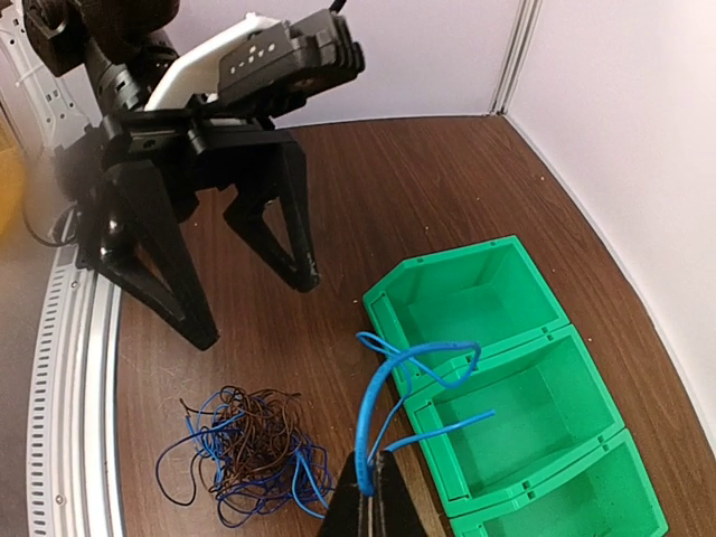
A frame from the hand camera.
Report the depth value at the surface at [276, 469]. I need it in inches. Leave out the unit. 12.1
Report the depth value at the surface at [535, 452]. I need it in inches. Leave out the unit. 13.2
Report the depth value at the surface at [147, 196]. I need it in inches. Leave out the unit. 4.9
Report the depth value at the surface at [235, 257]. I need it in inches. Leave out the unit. 18.0
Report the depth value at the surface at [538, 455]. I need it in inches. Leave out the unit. 13.1
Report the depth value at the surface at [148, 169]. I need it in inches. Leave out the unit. 4.9
